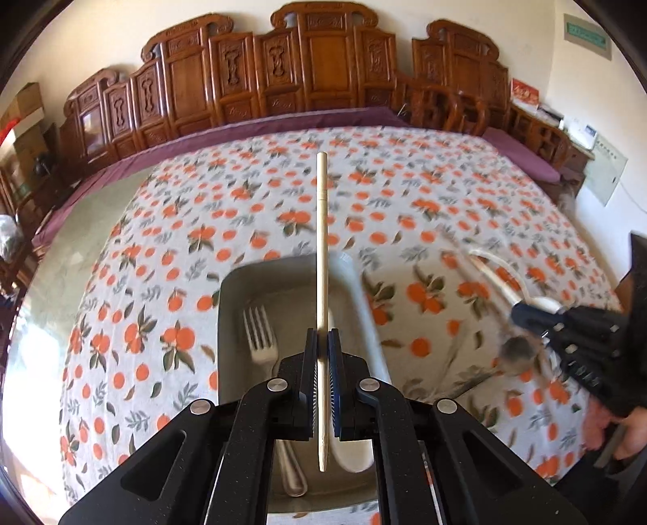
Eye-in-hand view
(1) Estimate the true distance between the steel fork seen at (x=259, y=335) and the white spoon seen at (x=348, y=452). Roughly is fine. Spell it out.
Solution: One hundred thirty-six millimetres.
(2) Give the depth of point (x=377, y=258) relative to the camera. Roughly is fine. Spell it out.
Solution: Two hundred ninety-five millimetres.
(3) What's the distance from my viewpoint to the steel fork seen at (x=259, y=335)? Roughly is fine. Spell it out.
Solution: Two hundred thirty-one millimetres.
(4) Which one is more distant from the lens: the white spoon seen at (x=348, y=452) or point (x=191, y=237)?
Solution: Point (x=191, y=237).
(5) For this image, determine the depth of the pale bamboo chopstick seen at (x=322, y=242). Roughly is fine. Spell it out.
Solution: One hundred thirty-three millimetres.
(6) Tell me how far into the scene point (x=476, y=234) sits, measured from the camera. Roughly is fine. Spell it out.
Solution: Three hundred twenty-one millimetres.
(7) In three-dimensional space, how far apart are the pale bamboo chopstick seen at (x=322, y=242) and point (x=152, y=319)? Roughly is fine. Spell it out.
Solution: Two hundred forty-eight millimetres.
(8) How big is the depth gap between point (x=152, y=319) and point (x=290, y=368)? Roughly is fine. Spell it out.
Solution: One hundred fifty-five millimetres.
